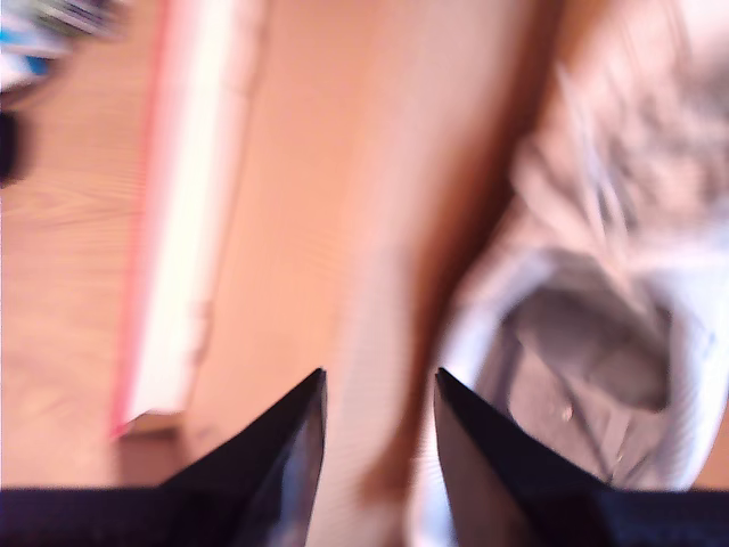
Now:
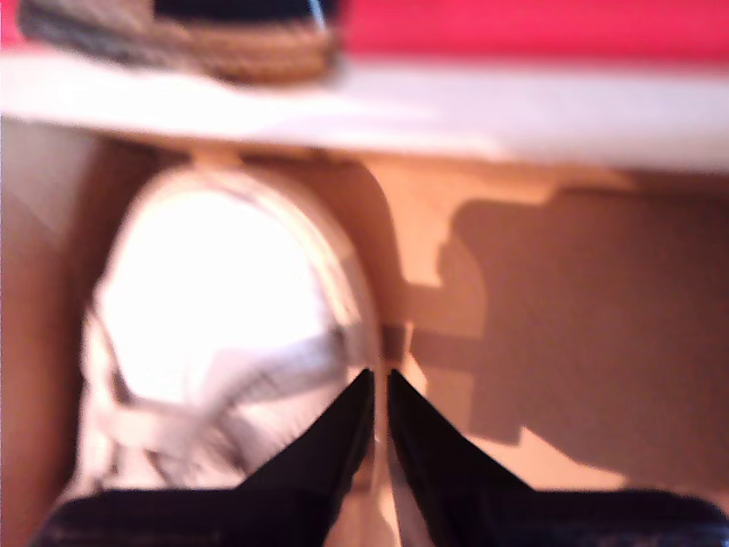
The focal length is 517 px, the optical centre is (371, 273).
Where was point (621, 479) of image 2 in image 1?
out of view
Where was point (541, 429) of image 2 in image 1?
out of view
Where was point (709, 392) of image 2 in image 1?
out of view
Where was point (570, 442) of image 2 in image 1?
out of view
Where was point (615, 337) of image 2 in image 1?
out of view
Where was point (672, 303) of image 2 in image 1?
out of view
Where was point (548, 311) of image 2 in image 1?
out of view
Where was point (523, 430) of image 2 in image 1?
out of view
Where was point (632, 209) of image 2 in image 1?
out of view
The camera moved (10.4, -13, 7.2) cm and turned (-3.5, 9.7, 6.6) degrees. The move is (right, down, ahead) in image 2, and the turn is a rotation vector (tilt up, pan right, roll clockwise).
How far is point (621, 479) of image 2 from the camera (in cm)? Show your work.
Match in image 1: out of view, so can't triangulate
Depth: about 14.3 cm
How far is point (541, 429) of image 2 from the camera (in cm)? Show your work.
Match in image 1: out of view, so can't triangulate
Depth: about 14.9 cm
